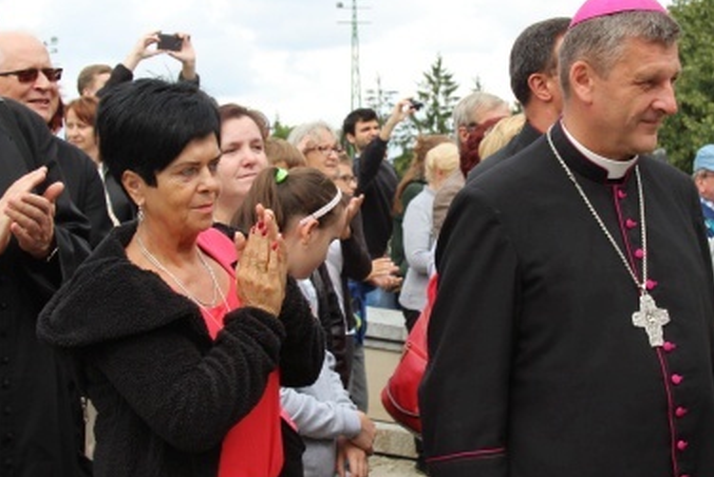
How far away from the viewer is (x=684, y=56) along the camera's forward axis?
40230mm

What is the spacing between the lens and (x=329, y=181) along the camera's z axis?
411cm

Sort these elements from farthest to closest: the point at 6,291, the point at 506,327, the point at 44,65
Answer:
1. the point at 44,65
2. the point at 6,291
3. the point at 506,327

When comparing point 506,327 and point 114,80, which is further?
point 114,80

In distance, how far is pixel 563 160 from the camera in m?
3.01

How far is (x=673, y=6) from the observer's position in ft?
147

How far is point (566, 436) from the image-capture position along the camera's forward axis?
2.80 metres

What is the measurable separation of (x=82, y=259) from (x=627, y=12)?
1683 millimetres

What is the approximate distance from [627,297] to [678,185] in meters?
0.49

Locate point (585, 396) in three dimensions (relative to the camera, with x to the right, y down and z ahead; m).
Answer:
(0.50, 0.34, 2.79)

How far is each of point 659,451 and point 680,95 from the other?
36.5 metres

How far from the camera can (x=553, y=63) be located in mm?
4200

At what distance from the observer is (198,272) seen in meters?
3.28

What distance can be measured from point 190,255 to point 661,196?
3.90ft

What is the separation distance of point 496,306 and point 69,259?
1.34m

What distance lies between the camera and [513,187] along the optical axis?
2927 mm

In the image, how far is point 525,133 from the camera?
4230 mm

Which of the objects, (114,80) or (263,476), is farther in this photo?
(114,80)

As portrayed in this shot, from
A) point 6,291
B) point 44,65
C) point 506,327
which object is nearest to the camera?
point 506,327

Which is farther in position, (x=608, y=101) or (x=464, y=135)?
(x=464, y=135)

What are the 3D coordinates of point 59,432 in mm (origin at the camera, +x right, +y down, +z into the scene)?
(-816, 532, 3582)

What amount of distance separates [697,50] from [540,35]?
115 feet

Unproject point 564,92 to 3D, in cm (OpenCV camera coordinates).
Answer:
(49, -34, 300)
